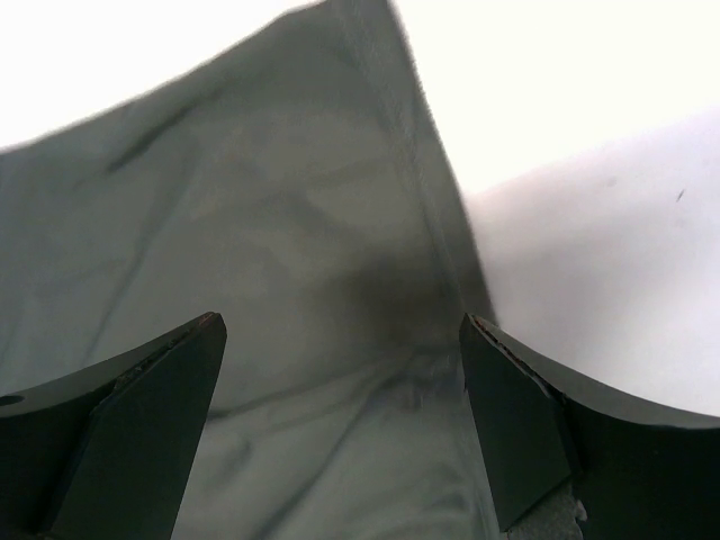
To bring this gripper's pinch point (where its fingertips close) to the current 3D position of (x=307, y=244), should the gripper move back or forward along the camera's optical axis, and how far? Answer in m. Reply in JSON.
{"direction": "forward", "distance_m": 0.067}

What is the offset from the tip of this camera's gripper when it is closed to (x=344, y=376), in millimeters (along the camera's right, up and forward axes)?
(-2, -36, 84)

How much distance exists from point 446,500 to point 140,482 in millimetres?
193

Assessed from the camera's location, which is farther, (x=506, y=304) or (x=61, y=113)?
(x=61, y=113)

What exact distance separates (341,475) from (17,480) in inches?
8.42

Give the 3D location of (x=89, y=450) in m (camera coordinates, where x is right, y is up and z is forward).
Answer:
(-0.047, -0.030, 0.076)

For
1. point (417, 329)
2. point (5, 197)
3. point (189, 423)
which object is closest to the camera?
point (189, 423)

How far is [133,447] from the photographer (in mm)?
90

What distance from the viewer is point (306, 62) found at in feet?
0.633

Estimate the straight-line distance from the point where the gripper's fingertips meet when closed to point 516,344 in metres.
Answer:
0.059

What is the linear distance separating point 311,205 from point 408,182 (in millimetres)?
48

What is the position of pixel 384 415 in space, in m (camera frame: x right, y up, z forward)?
(0.013, -0.074, 0.235)

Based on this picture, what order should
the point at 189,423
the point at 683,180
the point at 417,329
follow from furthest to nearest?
the point at 417,329 > the point at 683,180 > the point at 189,423

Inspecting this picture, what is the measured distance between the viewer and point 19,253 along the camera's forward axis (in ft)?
0.852

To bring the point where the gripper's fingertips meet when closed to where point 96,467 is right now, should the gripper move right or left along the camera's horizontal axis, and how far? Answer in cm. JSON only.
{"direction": "left", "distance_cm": 4.1}

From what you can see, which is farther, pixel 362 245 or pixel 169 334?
pixel 362 245

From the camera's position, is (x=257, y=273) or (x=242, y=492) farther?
(x=242, y=492)

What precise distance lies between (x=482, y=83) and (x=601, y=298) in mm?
106

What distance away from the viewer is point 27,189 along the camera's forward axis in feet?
0.805

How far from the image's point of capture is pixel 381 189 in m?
0.201

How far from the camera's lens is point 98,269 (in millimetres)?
250

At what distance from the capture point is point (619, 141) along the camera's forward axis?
175mm

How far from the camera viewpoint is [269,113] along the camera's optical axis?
0.665 ft

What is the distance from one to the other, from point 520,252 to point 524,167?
3.7cm

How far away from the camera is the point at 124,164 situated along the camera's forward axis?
0.745 ft

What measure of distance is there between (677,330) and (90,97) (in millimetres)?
300

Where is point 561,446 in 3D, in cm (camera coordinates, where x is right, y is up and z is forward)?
(3.6, -3.0, 7.7)
